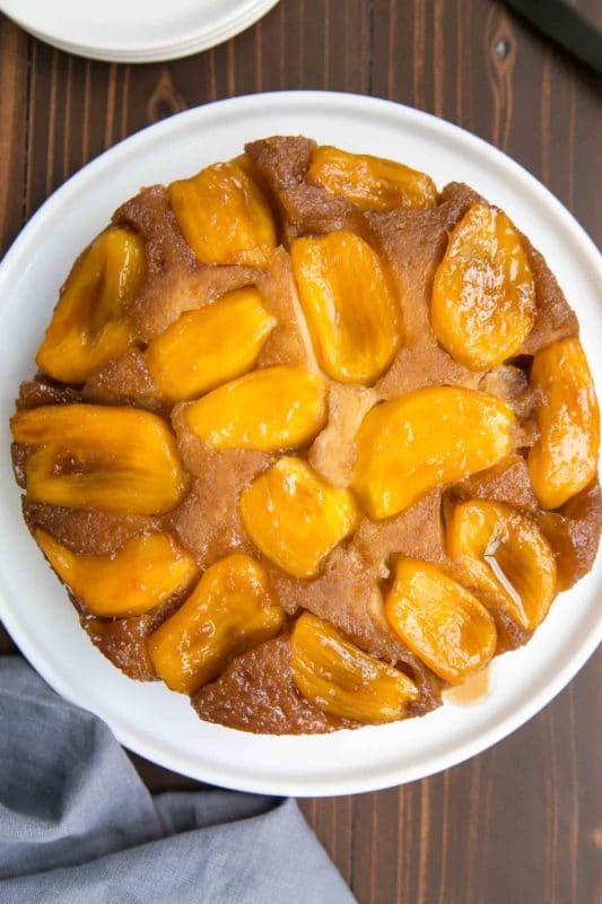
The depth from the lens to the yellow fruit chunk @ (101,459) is 58.5 centimetres.
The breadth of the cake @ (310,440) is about 22.4 centimetres.
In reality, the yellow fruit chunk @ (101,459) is 3.9 centimetres wide.
